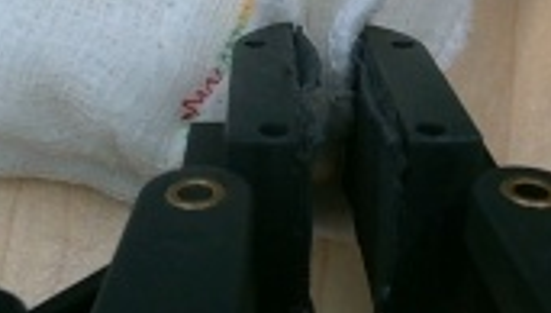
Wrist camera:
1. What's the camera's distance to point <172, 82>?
Somewhere near 101 millimeters.
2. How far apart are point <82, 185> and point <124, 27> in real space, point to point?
~31 millimeters
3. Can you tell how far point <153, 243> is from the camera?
It's about 66 millimeters away.
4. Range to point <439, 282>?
That's 80 millimeters.
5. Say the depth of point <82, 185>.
Somewhere near 118 millimeters.
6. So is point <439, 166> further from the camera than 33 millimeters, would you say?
Yep
